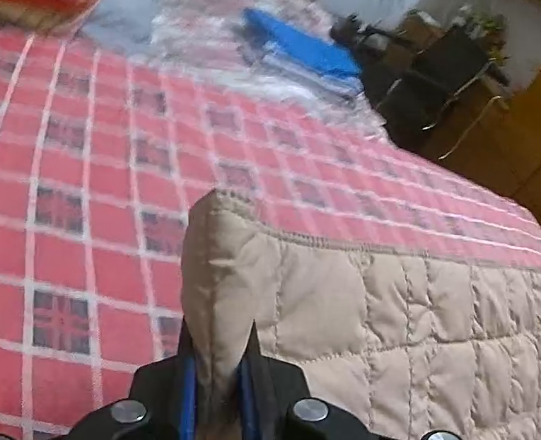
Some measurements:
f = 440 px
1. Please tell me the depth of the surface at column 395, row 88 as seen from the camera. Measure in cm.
about 222.3 cm
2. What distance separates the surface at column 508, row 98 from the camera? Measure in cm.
about 216.0 cm
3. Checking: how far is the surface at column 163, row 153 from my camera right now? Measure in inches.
about 17.9 in
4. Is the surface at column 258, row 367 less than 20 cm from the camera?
yes
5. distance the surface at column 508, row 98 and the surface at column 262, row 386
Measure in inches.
about 102.0 in
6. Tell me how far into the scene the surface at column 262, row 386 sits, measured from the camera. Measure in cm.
about 9.0 cm
